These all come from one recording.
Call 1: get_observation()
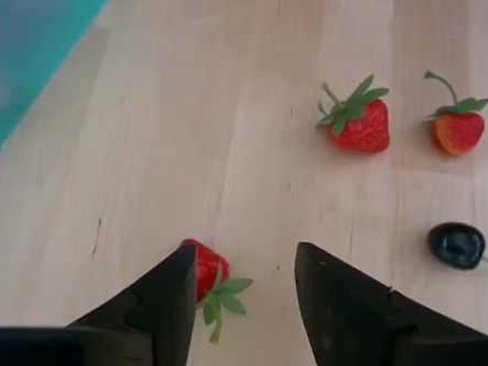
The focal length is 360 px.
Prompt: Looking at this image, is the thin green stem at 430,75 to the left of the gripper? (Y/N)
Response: N

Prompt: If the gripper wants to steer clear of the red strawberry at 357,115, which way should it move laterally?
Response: left

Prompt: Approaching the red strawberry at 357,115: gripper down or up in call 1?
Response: up

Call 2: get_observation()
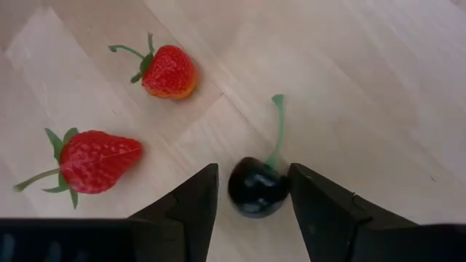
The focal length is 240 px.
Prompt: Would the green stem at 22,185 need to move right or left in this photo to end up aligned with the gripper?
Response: right

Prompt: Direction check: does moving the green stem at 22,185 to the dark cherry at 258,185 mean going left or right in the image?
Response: right

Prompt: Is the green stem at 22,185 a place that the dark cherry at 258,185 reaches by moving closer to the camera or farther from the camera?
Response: farther

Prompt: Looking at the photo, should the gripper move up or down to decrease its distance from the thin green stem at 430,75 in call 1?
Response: up

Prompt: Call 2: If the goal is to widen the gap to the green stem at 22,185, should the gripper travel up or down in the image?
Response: up

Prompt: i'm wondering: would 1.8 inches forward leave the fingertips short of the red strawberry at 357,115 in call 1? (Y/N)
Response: Y

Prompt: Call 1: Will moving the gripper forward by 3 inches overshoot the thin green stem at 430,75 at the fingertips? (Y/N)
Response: N

